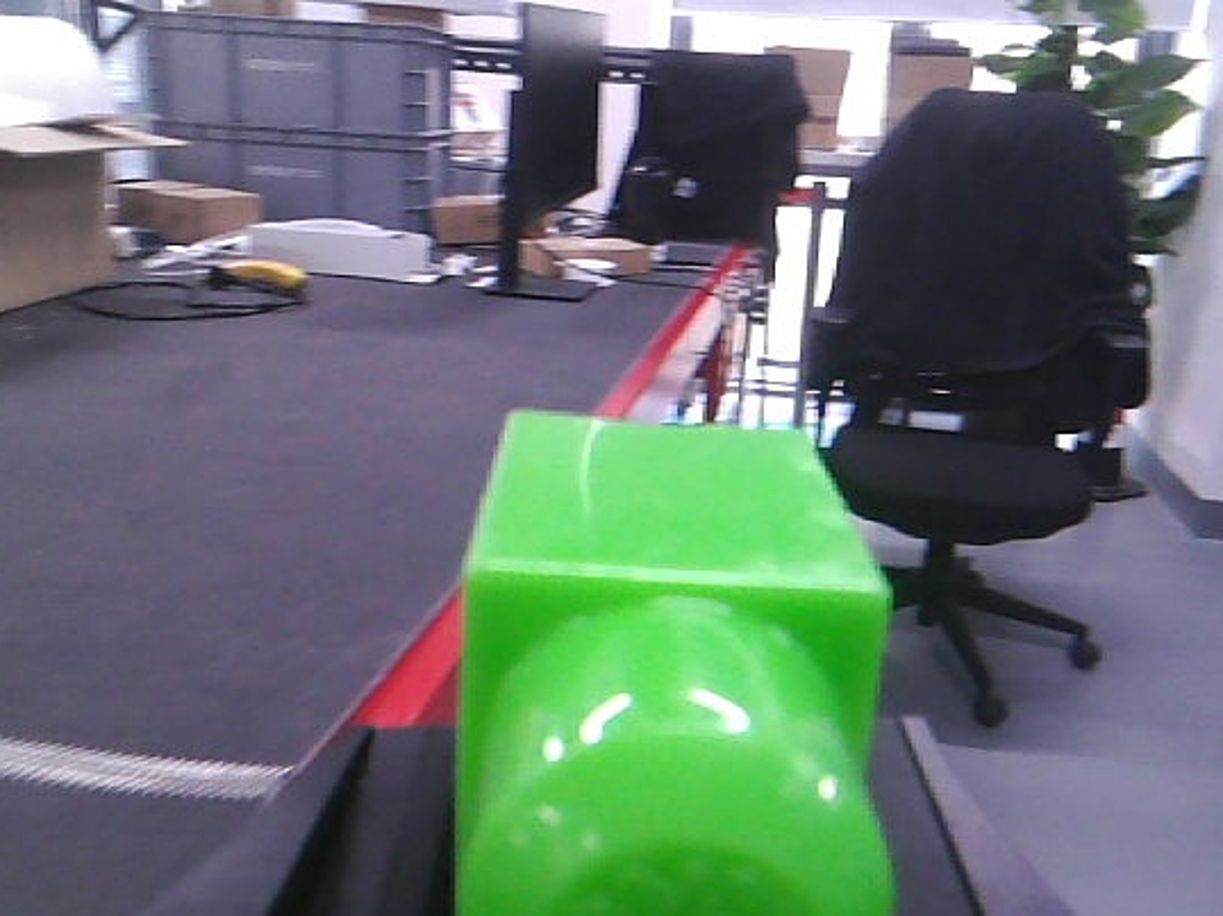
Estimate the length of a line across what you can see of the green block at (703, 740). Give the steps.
Real size ≈ 3.5 cm
Edge pixels: (458, 740), (871, 740)
Size in pixels = 871 - 458 = 413 px
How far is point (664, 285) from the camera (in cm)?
205.9
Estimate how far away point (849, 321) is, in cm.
240.4
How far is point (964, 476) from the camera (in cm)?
215.8
